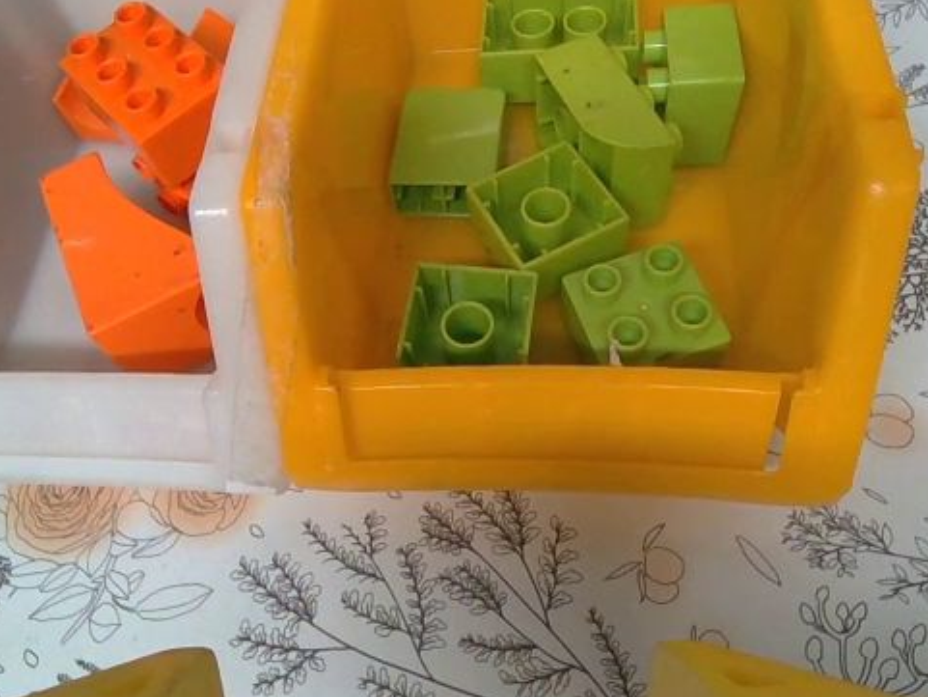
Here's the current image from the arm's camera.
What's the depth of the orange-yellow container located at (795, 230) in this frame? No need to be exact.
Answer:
Around 15 centimetres.
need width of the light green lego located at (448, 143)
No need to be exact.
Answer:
Roughly 3 centimetres.
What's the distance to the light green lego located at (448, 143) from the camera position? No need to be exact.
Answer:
It's about 22 centimetres away.
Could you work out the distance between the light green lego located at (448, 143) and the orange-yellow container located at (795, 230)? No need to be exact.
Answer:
The distance is about 10 centimetres.
